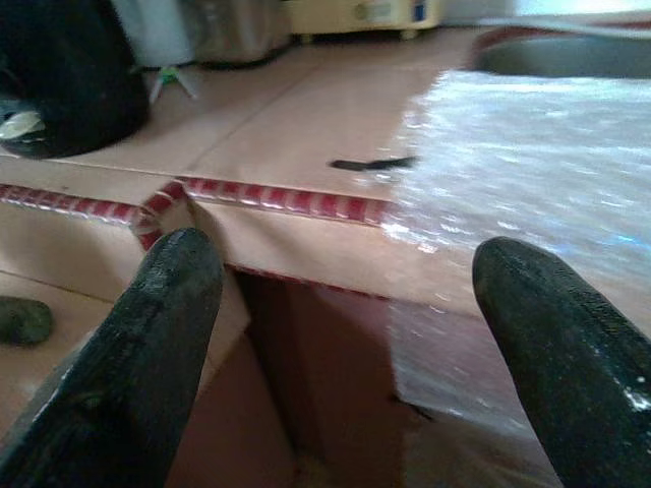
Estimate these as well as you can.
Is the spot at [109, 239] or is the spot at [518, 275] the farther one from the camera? The spot at [109, 239]
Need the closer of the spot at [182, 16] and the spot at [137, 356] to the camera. The spot at [137, 356]
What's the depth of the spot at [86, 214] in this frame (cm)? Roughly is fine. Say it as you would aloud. Thirty-one centimetres
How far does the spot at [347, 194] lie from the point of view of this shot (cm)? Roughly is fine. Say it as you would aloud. Twenty-eight centimetres
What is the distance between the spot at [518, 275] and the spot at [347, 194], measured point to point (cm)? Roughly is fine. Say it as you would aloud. Twenty centimetres
